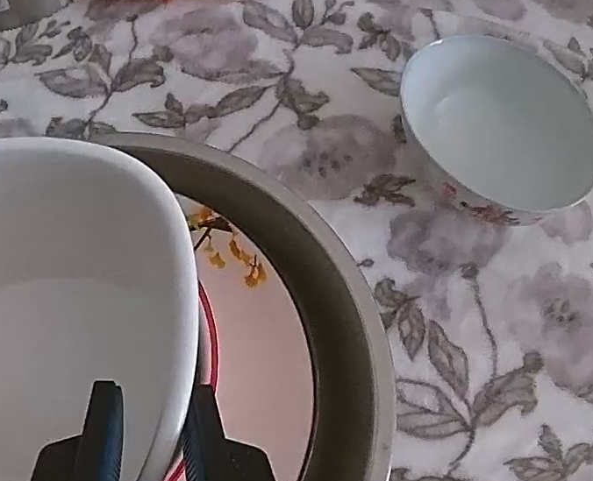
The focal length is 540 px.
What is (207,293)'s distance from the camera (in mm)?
217

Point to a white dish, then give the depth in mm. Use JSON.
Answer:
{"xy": [4, 306], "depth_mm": 152}

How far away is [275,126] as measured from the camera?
30.8 cm

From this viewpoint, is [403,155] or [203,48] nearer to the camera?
[403,155]

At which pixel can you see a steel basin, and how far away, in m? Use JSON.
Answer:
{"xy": [346, 306], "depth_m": 0.196}

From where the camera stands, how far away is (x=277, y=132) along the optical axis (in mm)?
307

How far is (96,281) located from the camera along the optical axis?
0.513 ft

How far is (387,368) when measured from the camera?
184 millimetres

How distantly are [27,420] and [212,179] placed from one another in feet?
0.397

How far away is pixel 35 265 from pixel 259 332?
0.280 ft

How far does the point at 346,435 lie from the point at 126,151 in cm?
14.7

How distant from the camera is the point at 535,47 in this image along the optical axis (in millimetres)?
346

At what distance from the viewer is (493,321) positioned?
25.7 cm

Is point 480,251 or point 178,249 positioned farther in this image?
point 480,251

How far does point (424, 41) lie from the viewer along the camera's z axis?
347 millimetres

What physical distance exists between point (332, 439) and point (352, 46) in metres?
0.259

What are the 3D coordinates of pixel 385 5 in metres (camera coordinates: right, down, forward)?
(0.072, -0.165, 0.360)

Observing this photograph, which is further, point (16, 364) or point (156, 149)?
point (156, 149)

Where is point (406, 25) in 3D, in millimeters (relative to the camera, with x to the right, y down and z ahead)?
(83, -146, 351)
